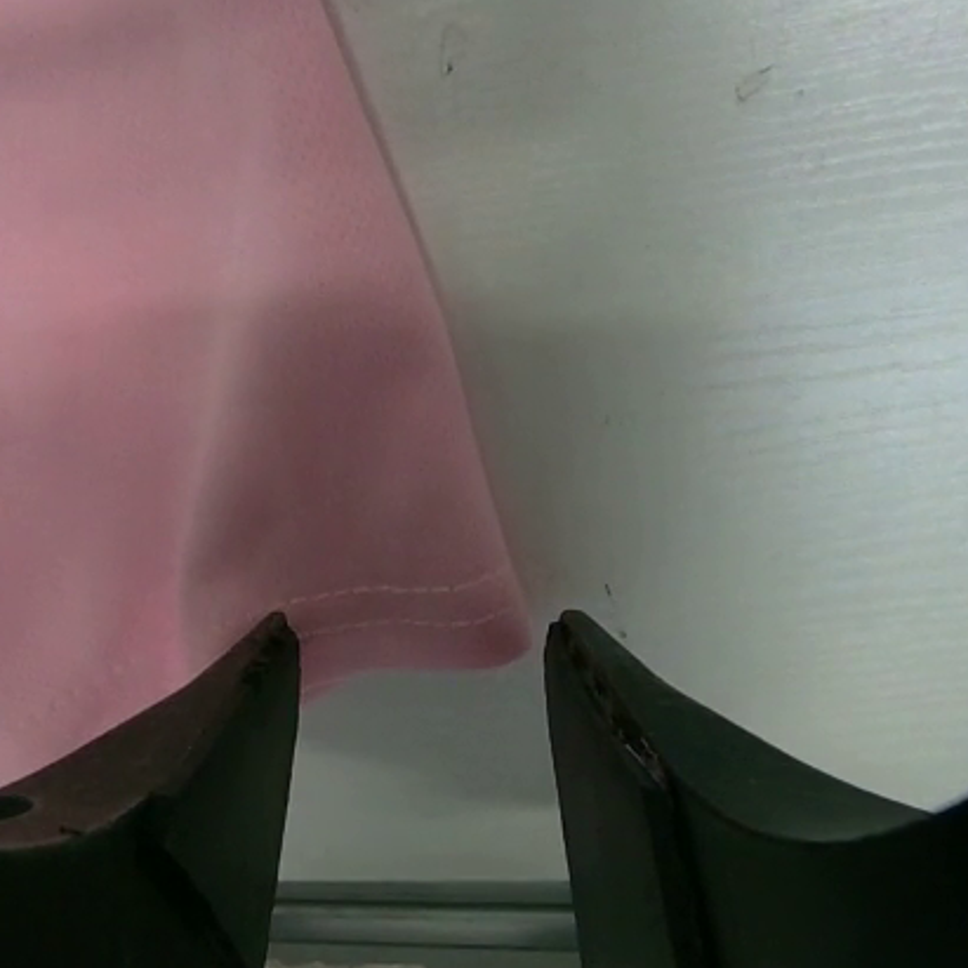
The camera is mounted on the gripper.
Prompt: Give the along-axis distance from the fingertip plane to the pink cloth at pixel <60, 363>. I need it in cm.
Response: Roughly 3.3 cm ahead of the tips.

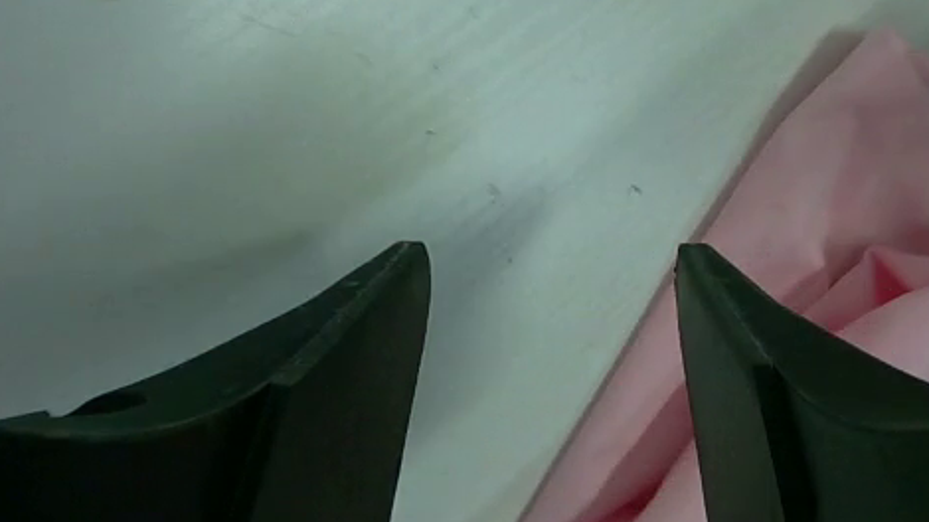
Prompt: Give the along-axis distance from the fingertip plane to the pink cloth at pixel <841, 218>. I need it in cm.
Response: Roughly 4.6 cm ahead of the tips.

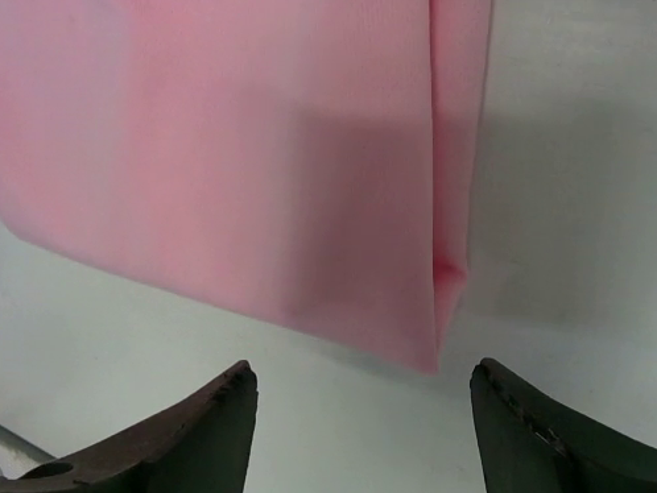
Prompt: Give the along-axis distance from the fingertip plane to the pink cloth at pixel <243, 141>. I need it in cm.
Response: Roughly 6.8 cm ahead of the tips.

